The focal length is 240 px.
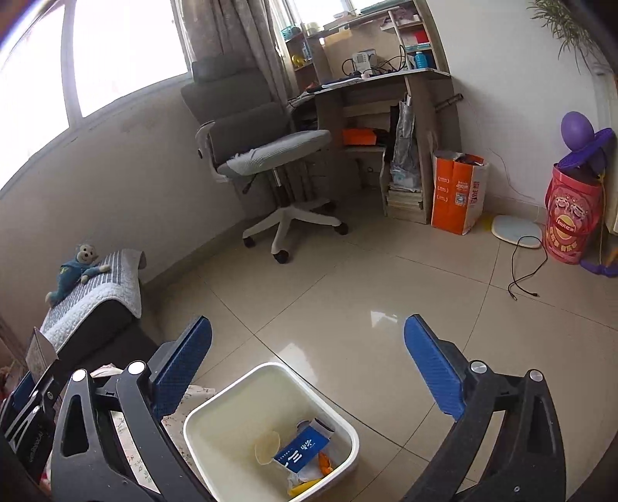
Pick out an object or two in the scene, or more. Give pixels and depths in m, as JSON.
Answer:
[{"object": "office chair", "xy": [263, 155], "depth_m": 0.815}, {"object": "white bin", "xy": [340, 423], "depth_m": 0.248}, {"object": "blue box", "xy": [303, 450], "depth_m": 0.336}, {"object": "paper cup", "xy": [267, 448], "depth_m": 0.365}]

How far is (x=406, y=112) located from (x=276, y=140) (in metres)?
0.693

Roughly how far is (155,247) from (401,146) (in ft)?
4.324

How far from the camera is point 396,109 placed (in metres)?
0.801

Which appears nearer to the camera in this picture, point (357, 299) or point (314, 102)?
point (357, 299)

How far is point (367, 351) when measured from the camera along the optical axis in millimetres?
609

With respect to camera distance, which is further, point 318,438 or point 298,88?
point 298,88

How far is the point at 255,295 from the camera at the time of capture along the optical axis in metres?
0.942

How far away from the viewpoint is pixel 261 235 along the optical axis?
1.378m

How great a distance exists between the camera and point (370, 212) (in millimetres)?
1270

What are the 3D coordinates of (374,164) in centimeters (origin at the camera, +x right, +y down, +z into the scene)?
(42.9, -58.5, 146.9)

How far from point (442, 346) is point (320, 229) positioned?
119.0 cm

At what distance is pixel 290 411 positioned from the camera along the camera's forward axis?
0.407 meters

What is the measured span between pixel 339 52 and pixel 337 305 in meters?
1.502

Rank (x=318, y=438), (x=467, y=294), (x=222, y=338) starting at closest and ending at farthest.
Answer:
(x=318, y=438)
(x=467, y=294)
(x=222, y=338)

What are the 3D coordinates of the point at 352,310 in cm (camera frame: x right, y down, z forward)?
(14.1, 18.7, 75.2)

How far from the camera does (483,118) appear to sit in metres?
0.729

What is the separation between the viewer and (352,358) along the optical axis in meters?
0.605
